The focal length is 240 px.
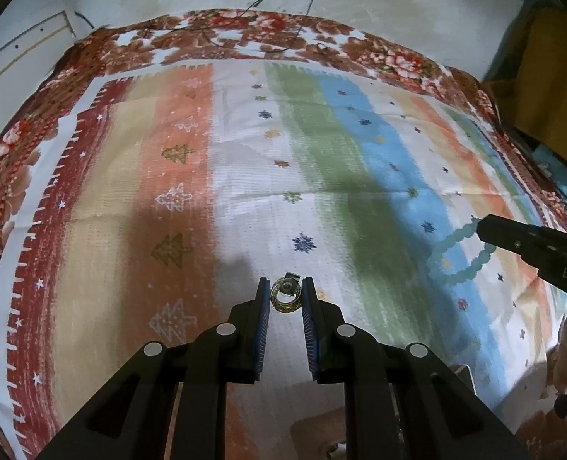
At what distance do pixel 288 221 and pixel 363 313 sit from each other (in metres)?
0.12

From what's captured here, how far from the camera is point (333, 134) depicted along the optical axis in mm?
360

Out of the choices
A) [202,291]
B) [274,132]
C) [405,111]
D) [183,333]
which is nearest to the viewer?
[183,333]

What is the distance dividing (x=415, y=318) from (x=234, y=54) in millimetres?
666

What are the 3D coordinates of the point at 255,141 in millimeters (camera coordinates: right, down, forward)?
(-40, -124, 313)

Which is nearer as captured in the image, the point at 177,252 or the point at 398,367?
the point at 398,367

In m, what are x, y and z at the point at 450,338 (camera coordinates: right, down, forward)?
(0.199, 0.130, 0.210)

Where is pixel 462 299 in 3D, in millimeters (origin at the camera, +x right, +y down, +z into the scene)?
(237, 93, 240)

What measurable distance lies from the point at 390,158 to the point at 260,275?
0.29m

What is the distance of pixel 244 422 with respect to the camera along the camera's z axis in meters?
0.14

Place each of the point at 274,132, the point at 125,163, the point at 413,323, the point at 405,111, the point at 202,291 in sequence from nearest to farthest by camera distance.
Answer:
the point at 202,291
the point at 413,323
the point at 125,163
the point at 274,132
the point at 405,111

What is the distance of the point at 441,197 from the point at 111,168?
0.50 metres

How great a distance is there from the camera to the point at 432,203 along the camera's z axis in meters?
0.32

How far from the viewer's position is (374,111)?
44.5 centimetres

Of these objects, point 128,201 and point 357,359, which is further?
point 128,201

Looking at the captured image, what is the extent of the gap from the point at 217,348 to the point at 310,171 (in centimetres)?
26.7

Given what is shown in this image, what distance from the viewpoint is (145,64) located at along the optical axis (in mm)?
416

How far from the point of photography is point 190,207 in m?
0.24

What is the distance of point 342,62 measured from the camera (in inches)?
23.48

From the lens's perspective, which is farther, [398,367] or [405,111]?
[405,111]

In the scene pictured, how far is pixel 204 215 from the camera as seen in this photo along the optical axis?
0.24m

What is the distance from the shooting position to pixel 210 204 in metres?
0.25

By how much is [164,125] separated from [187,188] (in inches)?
5.44
